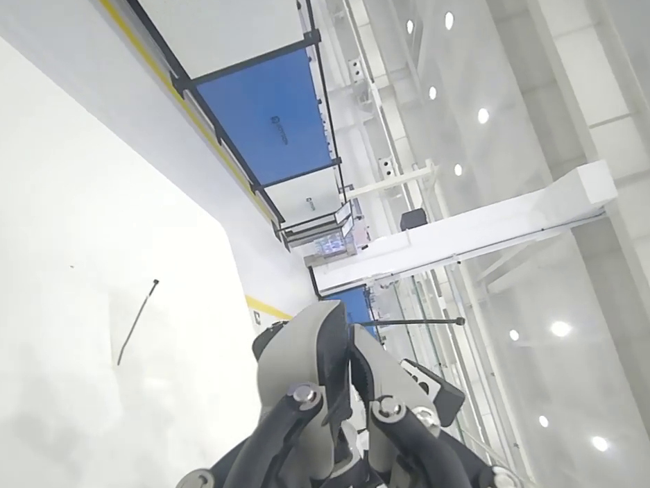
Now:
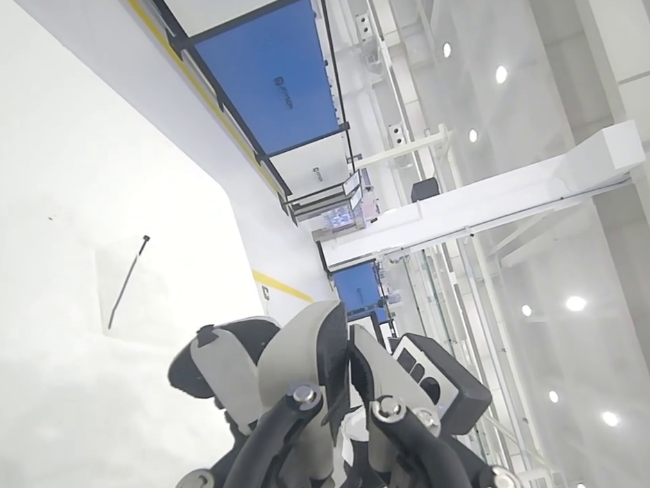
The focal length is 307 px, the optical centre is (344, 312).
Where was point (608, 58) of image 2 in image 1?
[579, 105]
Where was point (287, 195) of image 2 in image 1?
[280, 222]
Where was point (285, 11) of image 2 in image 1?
[282, 59]
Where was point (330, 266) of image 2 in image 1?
[322, 290]
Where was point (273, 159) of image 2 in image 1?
[268, 189]
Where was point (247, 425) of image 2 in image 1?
hidden
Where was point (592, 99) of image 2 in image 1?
[566, 140]
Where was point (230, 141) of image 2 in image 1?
[228, 172]
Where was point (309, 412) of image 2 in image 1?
on the gripper
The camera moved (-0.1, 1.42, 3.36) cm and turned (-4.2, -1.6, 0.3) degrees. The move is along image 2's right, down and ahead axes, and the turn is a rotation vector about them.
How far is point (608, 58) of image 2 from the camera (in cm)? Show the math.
In image 1: (579, 105)
Lens distortion: small
With the camera's turn undone = (579, 105) rotated by (4.2, 1.6, -0.3) degrees = (605, 64)
Disparity in y = 64 - 58 = 6 px, too small to triangulate
Estimated depth ≈ 251.6 cm
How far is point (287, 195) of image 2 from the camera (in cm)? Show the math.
In image 1: (280, 222)
Lens distortion: small
With the camera's turn undone = (280, 222) rotated by (4.2, 1.6, -0.3) degrees = (287, 198)
Disparity in y = 198 - 195 = 3 px, too small to triangulate
Estimated depth ≈ 259.0 cm
